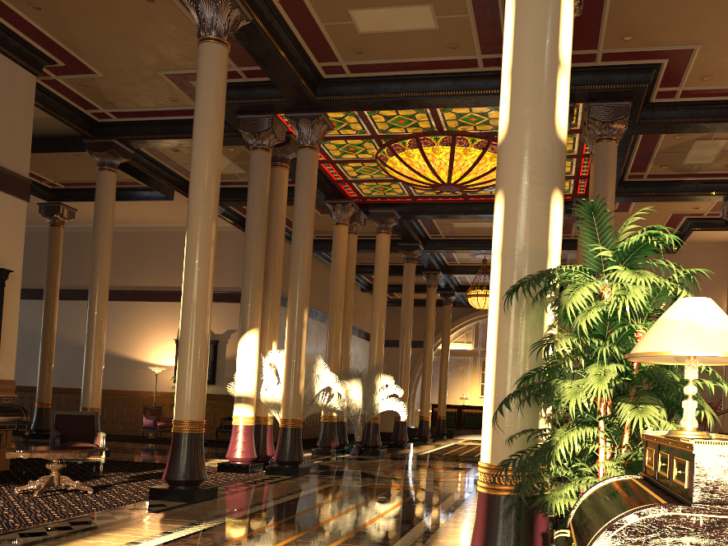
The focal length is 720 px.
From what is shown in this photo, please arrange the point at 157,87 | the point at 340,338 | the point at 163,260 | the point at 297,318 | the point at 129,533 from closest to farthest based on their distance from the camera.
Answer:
the point at 129,533, the point at 297,318, the point at 157,87, the point at 340,338, the point at 163,260

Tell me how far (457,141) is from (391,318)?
21.1 m

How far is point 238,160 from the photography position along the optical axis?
15807 mm

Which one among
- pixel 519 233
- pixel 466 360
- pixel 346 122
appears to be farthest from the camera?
pixel 466 360

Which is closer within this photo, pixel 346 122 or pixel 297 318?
pixel 297 318

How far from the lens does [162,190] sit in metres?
17.5

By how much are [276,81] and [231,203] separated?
7.04 metres

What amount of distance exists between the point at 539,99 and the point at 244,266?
9.01 m

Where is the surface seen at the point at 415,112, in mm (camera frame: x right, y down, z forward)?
(846, -2680, 12676)

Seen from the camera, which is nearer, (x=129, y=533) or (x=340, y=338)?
(x=129, y=533)

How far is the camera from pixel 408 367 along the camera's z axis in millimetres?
20326

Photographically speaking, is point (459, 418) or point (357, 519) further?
point (459, 418)

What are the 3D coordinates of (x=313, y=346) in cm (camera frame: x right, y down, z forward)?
(-165, 248, 2411)

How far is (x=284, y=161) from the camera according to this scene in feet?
43.7

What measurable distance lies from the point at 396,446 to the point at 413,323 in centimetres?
1416

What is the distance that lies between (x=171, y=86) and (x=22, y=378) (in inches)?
549

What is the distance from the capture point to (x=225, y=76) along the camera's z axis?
9.07 meters

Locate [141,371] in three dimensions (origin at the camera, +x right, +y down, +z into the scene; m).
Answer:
(-6.56, 2.95, 21.60)

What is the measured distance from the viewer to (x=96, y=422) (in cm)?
1072

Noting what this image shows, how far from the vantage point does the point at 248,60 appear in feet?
37.3

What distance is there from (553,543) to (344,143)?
32.2 ft

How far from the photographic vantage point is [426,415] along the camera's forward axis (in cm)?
2390

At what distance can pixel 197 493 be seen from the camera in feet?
26.0
